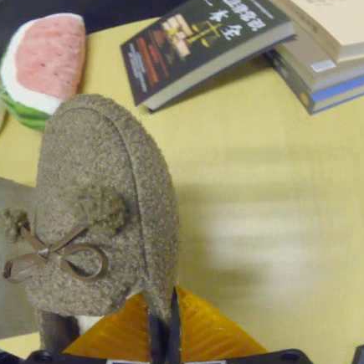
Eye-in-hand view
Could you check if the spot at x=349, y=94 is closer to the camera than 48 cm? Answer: Yes.
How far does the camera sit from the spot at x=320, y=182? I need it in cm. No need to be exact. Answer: Approx. 32 cm.
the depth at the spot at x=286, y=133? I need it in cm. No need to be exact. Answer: Approx. 35 cm.
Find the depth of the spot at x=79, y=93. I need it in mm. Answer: Approx. 466 mm.
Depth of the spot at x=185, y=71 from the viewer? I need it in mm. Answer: Approx. 344 mm.
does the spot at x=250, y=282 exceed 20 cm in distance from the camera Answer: Yes.
